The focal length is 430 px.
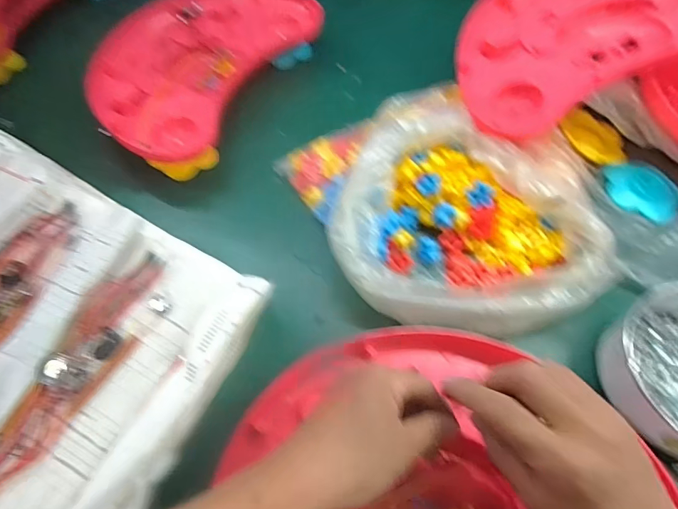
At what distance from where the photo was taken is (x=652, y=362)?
417 mm

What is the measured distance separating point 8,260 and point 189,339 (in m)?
0.234

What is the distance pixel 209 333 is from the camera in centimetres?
38.0

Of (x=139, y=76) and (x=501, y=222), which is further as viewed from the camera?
(x=139, y=76)

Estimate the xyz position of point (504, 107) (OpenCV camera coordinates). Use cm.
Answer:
(18.0, -16.0, 49.5)

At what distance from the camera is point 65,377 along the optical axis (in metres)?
0.357

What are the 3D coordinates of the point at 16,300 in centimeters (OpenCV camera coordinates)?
(-32.8, 4.7, 41.3)

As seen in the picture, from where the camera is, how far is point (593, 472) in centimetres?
23.1

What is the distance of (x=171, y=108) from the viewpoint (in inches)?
20.59

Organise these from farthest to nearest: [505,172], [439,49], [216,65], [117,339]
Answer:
[439,49], [216,65], [505,172], [117,339]

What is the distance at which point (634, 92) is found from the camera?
0.504 metres

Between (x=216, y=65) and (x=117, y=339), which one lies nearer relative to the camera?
(x=117, y=339)

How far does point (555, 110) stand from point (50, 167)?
0.576 metres

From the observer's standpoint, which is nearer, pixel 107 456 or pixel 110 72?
pixel 107 456

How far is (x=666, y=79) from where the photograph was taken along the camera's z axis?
0.502 metres

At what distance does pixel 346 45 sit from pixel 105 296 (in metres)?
0.482

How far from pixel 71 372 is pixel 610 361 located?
0.480 metres

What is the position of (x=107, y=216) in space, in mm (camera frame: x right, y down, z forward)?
(-249, -41, 448)

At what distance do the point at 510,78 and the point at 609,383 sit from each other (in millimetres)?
332

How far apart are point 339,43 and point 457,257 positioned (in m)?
0.384

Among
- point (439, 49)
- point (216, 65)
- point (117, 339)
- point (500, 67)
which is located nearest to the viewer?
point (117, 339)

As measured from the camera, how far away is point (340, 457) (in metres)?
0.237

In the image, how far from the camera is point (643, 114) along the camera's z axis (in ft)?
1.655
